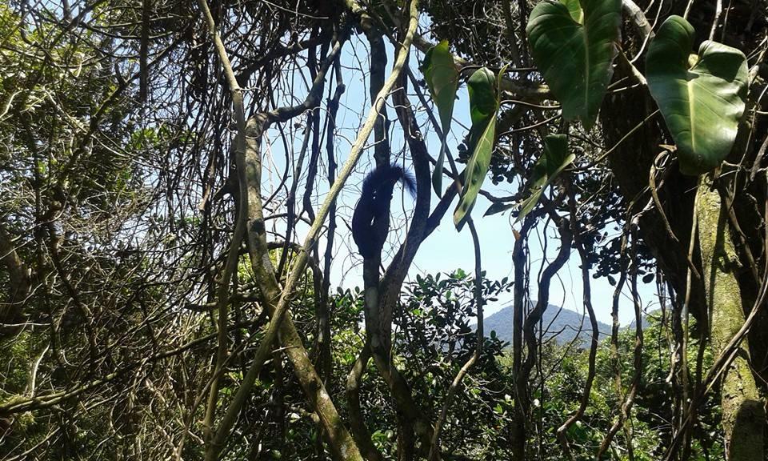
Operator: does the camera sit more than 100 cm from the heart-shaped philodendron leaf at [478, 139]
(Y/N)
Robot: Y
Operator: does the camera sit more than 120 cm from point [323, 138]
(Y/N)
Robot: Y
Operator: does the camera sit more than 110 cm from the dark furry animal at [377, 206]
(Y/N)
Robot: Y
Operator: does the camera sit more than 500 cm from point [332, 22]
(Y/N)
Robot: N
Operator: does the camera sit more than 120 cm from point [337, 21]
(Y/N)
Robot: Y
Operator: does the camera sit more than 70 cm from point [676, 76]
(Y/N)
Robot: Y
